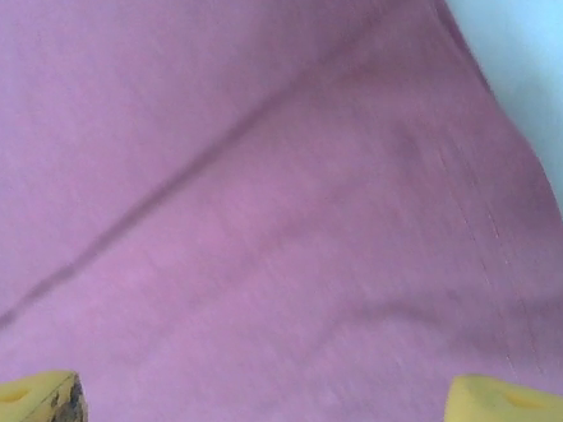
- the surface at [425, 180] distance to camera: 14.1 cm.
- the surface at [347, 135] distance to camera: 14.9 cm.
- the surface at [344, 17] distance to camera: 14.4 cm.
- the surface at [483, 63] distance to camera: 13.1 cm.
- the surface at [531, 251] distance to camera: 13.2 cm.
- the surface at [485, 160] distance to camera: 13.4 cm.
